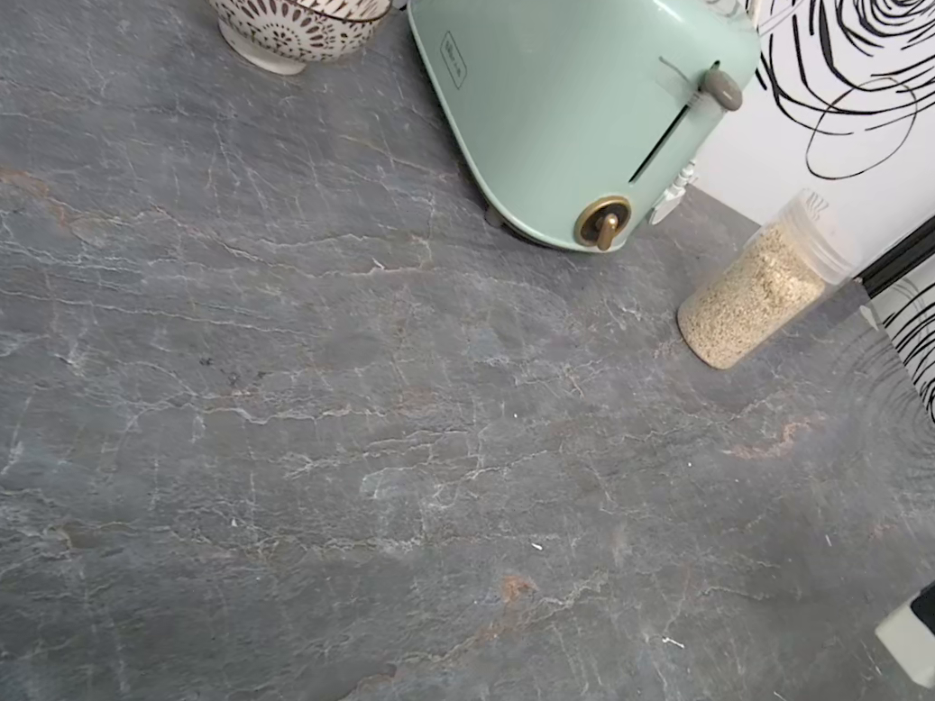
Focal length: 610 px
Quick check: width of the jar at pixel (793, 264) in m? Answer: about 0.059 meters
How far away from the viewer does the toaster at pixel (589, 54) sit in m? Answer: about 0.324 meters
Would you say the jar at pixel (793, 264) or the bowl at pixel (318, 20) is farther from the camera? Answer: the jar
